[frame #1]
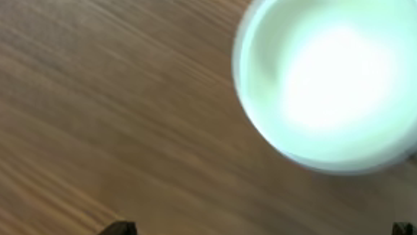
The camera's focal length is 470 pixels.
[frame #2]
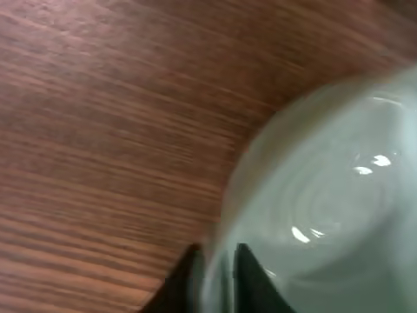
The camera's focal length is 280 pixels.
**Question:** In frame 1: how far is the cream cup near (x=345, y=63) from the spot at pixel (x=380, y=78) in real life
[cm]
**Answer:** 1.5 centimetres

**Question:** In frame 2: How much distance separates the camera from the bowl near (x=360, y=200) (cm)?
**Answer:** 11.0 centimetres

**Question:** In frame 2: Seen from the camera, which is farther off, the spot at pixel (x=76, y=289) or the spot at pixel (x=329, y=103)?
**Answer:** The spot at pixel (x=76, y=289)

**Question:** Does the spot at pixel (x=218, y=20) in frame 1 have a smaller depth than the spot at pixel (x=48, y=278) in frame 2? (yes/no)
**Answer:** No

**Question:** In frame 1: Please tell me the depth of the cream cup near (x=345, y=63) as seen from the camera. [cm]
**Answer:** 17.3 centimetres

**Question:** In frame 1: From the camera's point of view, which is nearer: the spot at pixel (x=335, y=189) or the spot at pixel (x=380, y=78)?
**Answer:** The spot at pixel (x=380, y=78)

